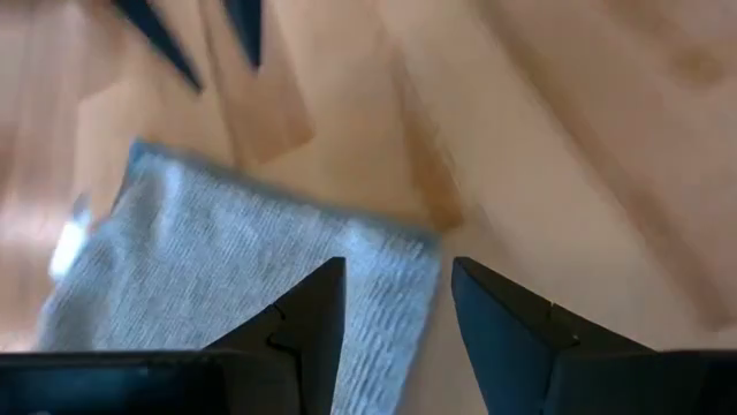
how far the grey towel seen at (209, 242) from gripper fingers
(A) 7.3 inches
(B) 3.7 inches

B

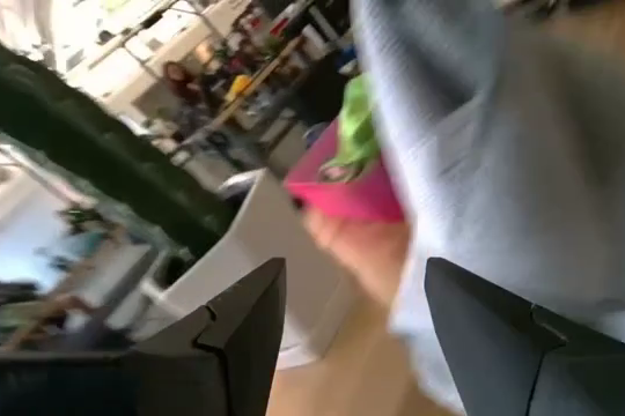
how far the white pot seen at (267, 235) from gripper fingers
(A) 15.2 inches
(B) 7.2 inches

B

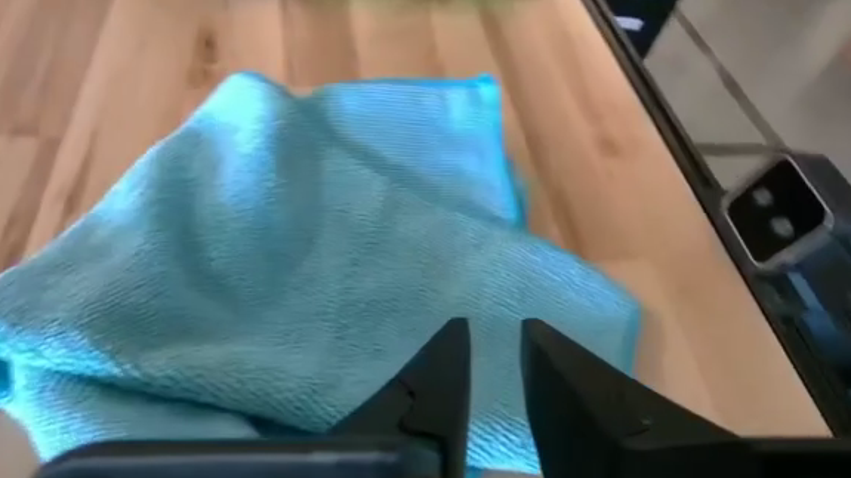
how far the blue towel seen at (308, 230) from gripper fingers
(A) 7.7 inches
(B) 13.8 inches
(C) 4.3 inches

C

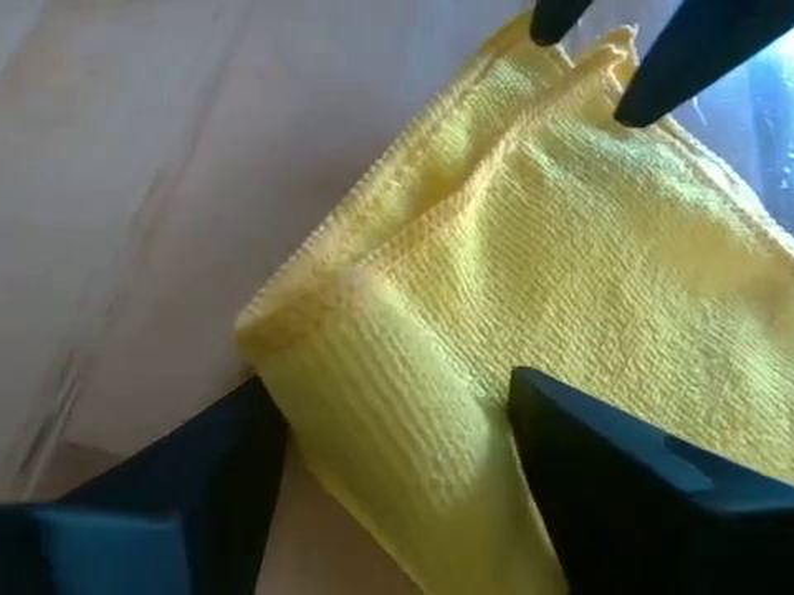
how far the yellow towel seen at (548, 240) from gripper fingers
(A) 2.2 inches
(B) 1.5 inches

A

